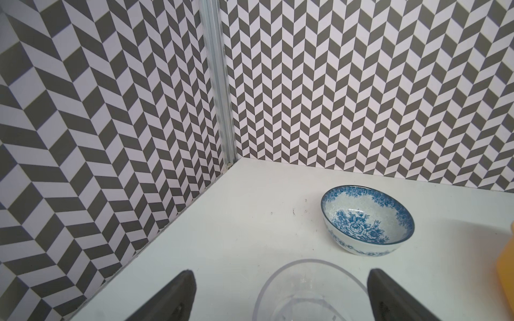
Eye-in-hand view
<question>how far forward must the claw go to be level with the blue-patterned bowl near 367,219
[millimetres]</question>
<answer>Roughly 164 mm.</answer>
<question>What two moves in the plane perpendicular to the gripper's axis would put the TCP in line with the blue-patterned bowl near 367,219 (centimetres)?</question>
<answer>It's 16.6 cm right and 11.7 cm down in the gripper's frame.</answer>
